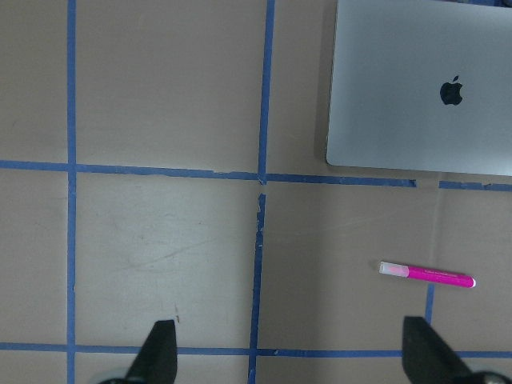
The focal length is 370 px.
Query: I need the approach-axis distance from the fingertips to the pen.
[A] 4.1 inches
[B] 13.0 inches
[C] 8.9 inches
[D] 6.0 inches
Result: B
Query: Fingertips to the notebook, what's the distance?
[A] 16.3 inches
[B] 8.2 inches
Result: A
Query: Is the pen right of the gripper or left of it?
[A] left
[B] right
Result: B
